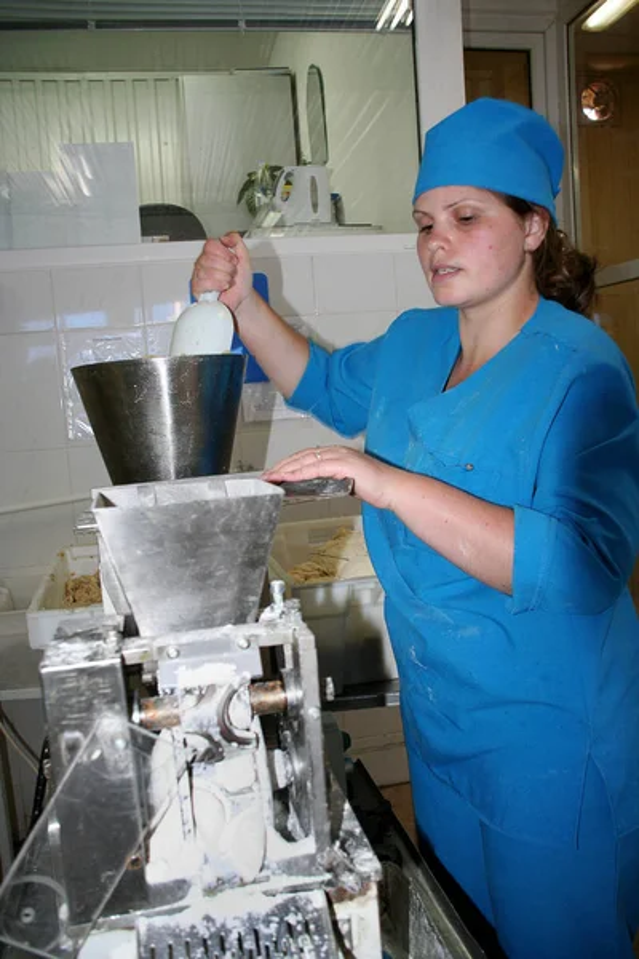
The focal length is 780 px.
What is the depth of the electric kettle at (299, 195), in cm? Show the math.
Edge pixels: (302, 164), (302, 225)
True size ≈ 17.3 cm
Apparent size = 225 − 164 = 61 px
Distance from the camera = focal length × true size ÷ apparent size = 780 × 17.3 ÷ 61 = 221.2 cm
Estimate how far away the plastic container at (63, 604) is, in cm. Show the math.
Edge pixels: (95, 544), (33, 649)
True size ≈ 25.3 cm
Apparent size = √((95 − 33)² + (649 − 544)²) = 122 px
Distance from the camera = focal length × true size ÷ apparent size = 780 × 25.3 ÷ 122 = 161.8 cm
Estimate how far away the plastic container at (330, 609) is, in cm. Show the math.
Edge pixels: (305, 520), (357, 685)
True size ≈ 33.9 cm
Apparent size = √((357 − 305)² + (685 − 520)²) = 173 px
Distance from the camera = focal length × true size ÷ apparent size = 780 × 33.9 ÷ 173 = 152.8 cm
